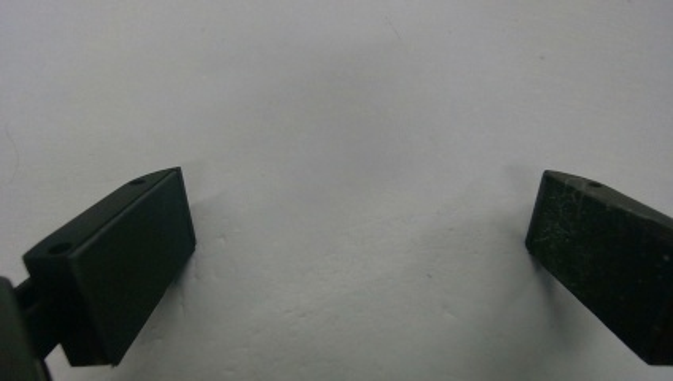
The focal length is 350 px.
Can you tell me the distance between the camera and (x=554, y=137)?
0.146m

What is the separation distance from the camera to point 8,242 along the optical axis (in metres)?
0.128

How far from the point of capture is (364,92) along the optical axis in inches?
5.87

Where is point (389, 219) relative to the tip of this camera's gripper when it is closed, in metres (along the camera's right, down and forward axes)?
(0.011, 0.009, 0.022)

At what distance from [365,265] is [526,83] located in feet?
0.358

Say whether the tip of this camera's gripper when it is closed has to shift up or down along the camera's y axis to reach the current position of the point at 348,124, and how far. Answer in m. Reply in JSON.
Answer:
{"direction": "up", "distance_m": 0.030}

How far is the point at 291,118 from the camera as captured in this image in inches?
5.70

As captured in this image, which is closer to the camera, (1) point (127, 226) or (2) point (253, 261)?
(1) point (127, 226)

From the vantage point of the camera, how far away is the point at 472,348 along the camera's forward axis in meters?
0.121

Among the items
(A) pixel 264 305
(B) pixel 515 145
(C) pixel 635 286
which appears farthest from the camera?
(B) pixel 515 145

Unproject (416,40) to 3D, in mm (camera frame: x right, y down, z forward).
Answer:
(37, -69, 158)

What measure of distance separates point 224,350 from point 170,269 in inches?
1.85

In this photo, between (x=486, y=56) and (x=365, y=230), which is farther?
(x=486, y=56)

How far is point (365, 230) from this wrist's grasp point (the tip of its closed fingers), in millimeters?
24

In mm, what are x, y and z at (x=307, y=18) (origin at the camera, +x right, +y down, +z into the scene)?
(-14, -80, 160)

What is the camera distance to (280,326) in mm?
122

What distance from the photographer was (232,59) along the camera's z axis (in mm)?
152

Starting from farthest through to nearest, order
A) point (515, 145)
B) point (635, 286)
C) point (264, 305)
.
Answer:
point (515, 145)
point (264, 305)
point (635, 286)

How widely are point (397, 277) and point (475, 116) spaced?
7.6 cm

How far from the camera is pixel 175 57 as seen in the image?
0.152 meters

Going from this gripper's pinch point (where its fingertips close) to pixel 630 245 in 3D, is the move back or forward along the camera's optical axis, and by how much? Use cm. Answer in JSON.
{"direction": "back", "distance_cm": 4.2}

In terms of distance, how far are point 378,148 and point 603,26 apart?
0.425 ft

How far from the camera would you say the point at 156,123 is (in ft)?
0.468

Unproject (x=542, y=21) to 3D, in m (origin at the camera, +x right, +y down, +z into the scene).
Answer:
(0.099, -0.081, 0.164)

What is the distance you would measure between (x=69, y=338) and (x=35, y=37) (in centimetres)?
15.6

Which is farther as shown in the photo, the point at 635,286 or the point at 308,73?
the point at 308,73
